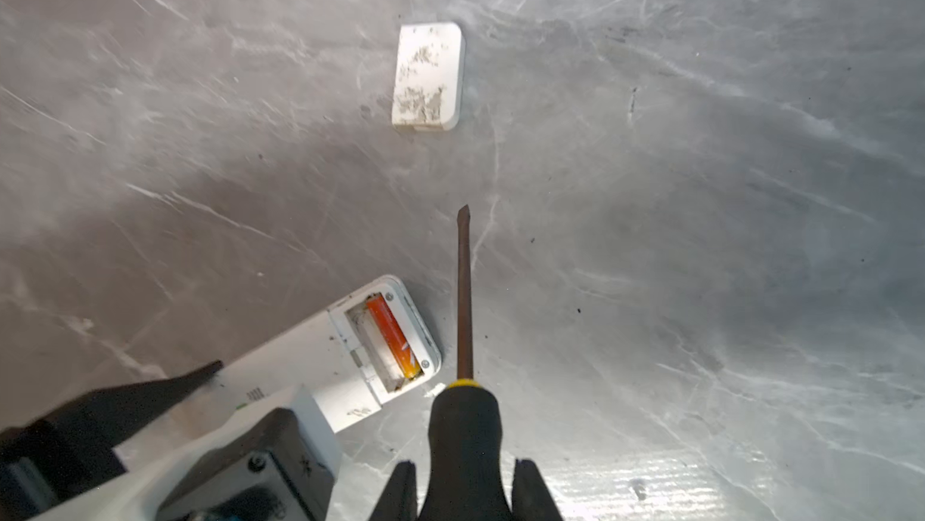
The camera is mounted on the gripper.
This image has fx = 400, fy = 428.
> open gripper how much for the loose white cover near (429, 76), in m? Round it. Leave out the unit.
0.04
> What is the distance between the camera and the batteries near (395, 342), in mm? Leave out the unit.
200
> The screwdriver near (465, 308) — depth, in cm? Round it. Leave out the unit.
14
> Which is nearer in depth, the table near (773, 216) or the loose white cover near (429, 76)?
table
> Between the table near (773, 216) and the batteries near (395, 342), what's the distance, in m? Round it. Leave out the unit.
0.19
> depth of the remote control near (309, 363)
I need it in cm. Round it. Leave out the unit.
21
